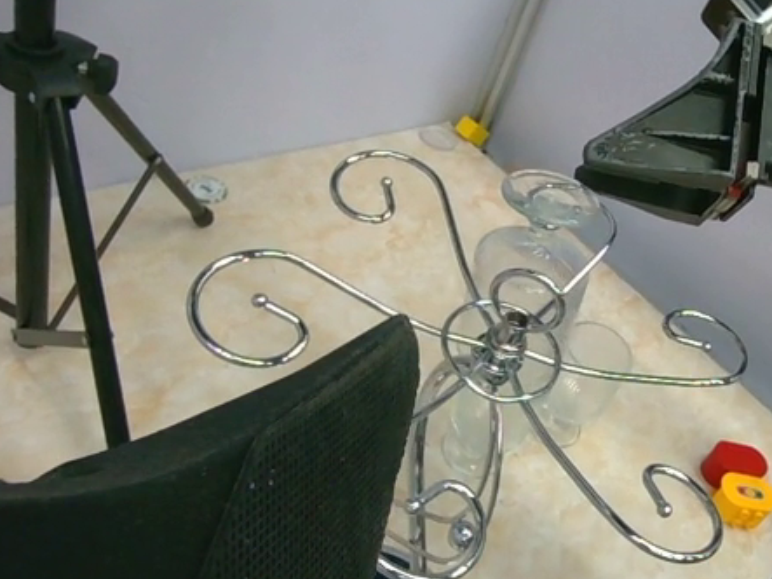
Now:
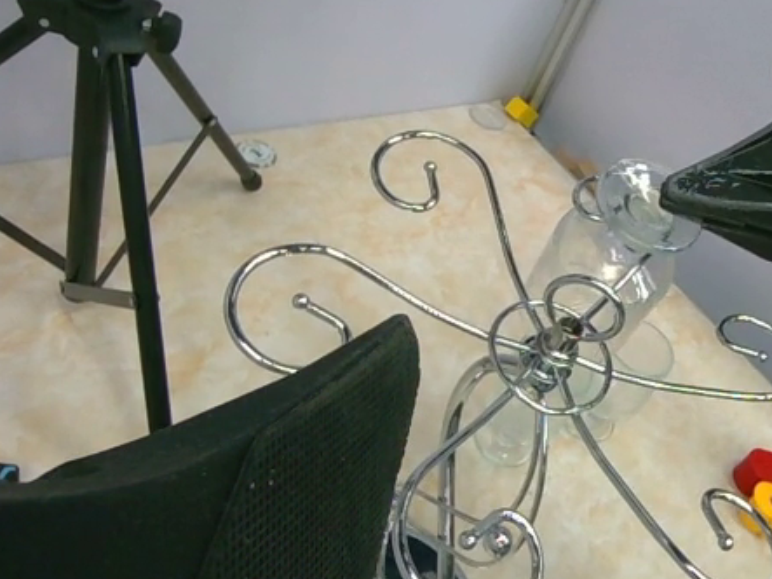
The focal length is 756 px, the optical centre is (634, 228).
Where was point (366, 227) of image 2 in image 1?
[321, 254]
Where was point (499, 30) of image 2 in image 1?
[443, 52]
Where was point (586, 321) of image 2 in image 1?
[534, 317]
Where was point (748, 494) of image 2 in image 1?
[714, 484]
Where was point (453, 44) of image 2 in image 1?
[398, 68]
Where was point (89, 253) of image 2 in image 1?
[40, 299]
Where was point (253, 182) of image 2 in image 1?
[204, 217]
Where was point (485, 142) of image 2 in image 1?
[437, 162]
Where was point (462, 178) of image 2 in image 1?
[416, 199]
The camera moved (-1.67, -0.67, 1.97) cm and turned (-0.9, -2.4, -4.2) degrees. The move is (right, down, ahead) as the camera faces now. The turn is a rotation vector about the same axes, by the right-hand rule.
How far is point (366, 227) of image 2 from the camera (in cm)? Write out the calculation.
Match in image 1: (321, 254)
Lens distortion: small
Without the rotation = (321, 254) rotated by (0.9, 2.4, 4.2) degrees = (357, 220)
Disparity in x = 357 − 366 = -9 px, too small to triangulate
Estimated depth ≈ 77.5 cm
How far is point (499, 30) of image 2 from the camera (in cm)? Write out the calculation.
Match in image 1: (443, 52)
Lens distortion: small
Without the rotation = (443, 52) rotated by (0.9, 2.4, 4.2) degrees = (489, 29)
Disparity in x = 489 − 499 = -10 px
Pixels from centre = 489 − 634 = -145 px
Depth = (focal length × move right − pixels from centre × move ahead) ÷ disparity = (756 × (-1.67) − (-145) × 1.97) ÷ (-10) = (-1262.52 − (-285.65)) ÷ (-10) = -976.87 ÷ (-10) = 97.7 cm
